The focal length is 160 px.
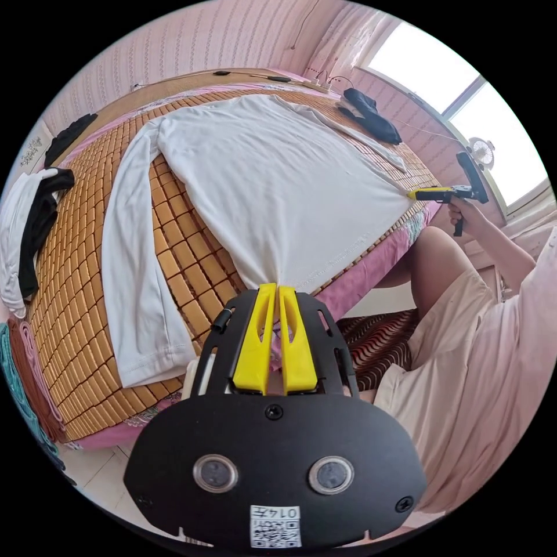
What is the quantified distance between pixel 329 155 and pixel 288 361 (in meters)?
0.42

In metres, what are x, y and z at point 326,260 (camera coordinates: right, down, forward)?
(0.069, -0.034, 0.234)

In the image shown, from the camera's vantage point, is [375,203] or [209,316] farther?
[375,203]

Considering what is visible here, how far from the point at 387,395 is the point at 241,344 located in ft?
0.84

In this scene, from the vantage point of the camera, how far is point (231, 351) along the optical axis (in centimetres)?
7.0

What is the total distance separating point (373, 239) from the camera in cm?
27.2

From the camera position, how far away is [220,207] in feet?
0.69

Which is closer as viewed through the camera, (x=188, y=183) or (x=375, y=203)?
(x=188, y=183)

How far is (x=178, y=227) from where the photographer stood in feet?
0.64

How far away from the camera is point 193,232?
19.7 cm

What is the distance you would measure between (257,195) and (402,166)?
62.2cm

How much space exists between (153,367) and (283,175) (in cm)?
34.1

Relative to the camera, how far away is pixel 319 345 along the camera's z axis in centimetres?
7.5

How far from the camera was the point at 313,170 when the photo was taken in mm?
274

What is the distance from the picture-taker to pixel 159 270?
16.5 centimetres

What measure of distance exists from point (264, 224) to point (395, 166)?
23.47 inches

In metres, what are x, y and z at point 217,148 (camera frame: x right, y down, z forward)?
(-0.117, -0.255, 0.232)

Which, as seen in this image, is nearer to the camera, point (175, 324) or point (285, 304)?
point (285, 304)

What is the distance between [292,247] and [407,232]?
0.34 m

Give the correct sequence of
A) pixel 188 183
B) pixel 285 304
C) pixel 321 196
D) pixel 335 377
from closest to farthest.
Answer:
pixel 335 377, pixel 285 304, pixel 188 183, pixel 321 196

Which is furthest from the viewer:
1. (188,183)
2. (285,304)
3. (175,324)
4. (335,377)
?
(188,183)

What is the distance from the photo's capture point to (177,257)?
184 mm

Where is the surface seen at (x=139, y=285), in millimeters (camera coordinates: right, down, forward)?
(-165, 2, 150)
